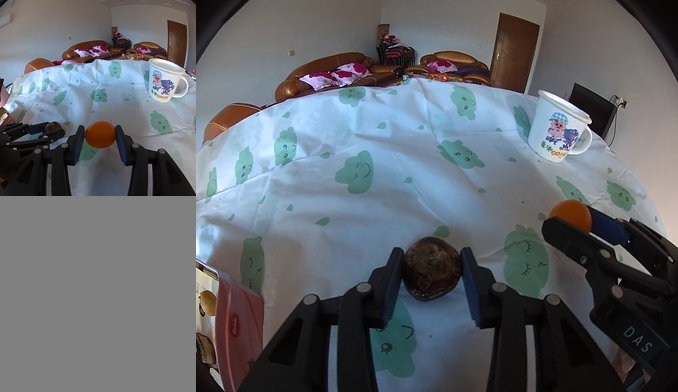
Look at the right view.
<question>Find the depth of pixel (420,296). Roughly is fine.</question>
<answer>4 in, roughly.</answer>
<question>Figure out the depth difference between pixel (496,66) and the closer dark brown fruit at pixel (432,276)
Roughly is fine.</question>
<answer>About 113 in further away.</answer>
<question>Of the two, the white cloth at pixel (407,187) and pixel (502,79), which one is farther back?</question>
<answer>Pixel (502,79) is farther.</answer>
<question>Which lies at a shorter distance from the camera: pixel (419,54) or pixel (517,301)?</question>
<answer>Pixel (517,301) is closer.</answer>
<question>I'm wondering how far the white cloth at pixel (407,187) is from the dark brown fruit at pixel (432,276). Roughly is fine.</question>
<answer>The distance is about 4 in.</answer>
<question>Looking at this photo, is pixel (400,340) farther from the camera than pixel (394,53)?</question>
<answer>no</answer>
<question>How far is it from pixel (419,54) over to pixel (502,79)? Roughly is fine.</question>
<answer>approx 75 in</answer>
